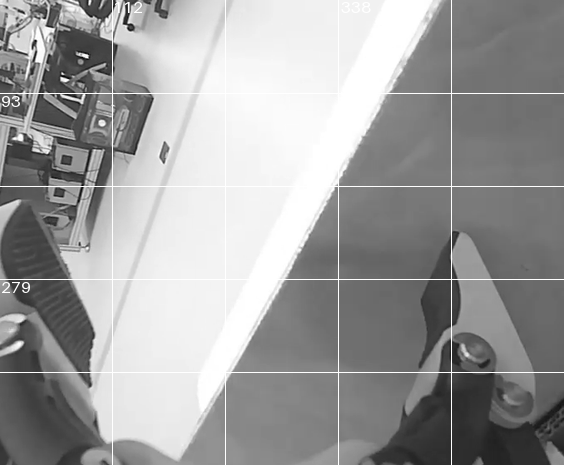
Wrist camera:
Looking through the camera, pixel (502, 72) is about 12 centimeters away.
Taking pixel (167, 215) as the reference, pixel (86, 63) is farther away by 103 centimeters.
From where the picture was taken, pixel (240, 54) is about 186 centimeters away.
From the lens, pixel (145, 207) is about 257 centimeters away.
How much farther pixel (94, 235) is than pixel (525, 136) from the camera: 328 centimeters.
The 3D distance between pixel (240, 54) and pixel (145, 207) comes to 122 centimeters.
